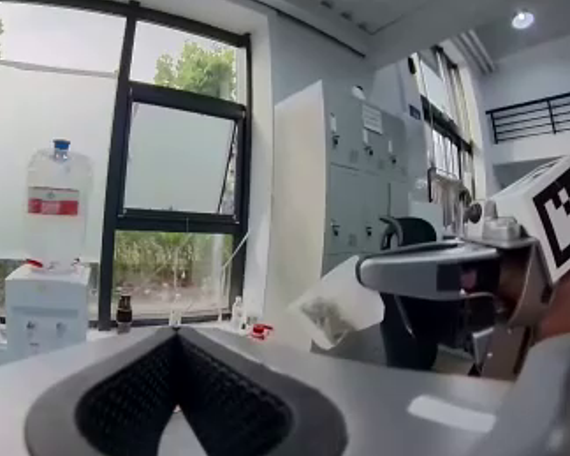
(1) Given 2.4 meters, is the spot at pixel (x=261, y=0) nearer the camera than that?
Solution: Yes
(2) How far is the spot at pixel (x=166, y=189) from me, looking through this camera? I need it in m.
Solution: 1.66 meters
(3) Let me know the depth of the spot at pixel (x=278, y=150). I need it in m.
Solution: 1.69 meters
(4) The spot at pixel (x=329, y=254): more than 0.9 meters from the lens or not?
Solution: Yes
